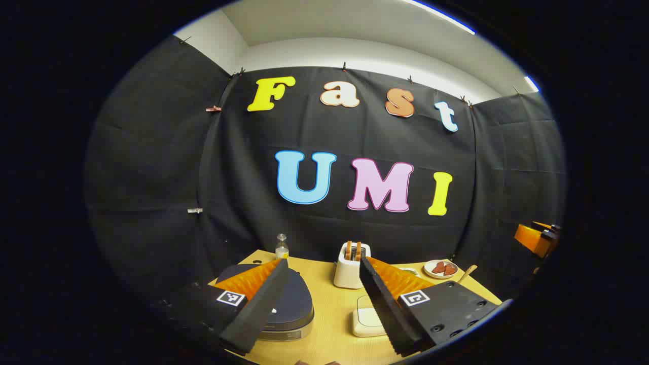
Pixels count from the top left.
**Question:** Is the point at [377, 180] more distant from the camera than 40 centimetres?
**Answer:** yes

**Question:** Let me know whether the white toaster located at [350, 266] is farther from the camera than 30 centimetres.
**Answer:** yes

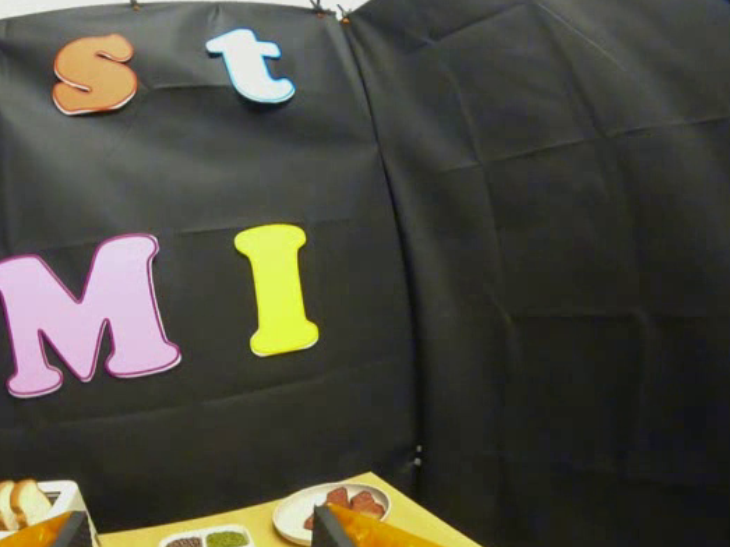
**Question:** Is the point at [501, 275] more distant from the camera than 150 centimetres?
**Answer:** no

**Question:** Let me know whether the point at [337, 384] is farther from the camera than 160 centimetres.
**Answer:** no

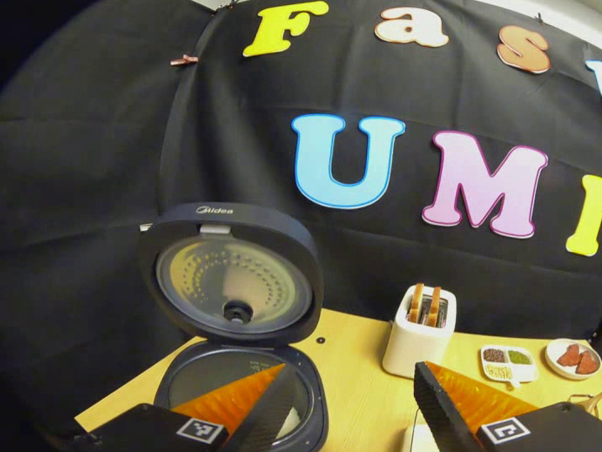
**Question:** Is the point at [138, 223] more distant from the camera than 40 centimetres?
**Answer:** yes

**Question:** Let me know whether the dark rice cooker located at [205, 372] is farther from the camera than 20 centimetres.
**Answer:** yes

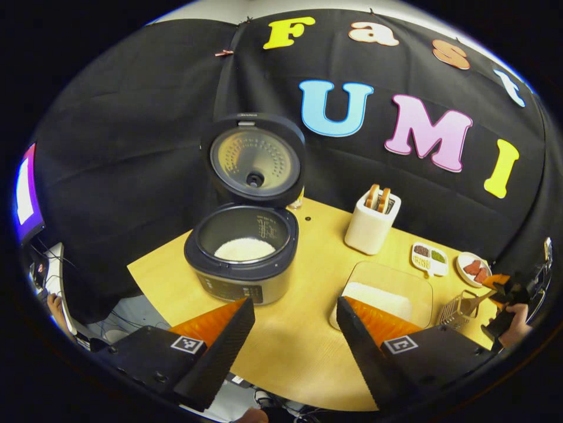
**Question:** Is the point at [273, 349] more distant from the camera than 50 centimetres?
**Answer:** no

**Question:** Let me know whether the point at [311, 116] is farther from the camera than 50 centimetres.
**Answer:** yes

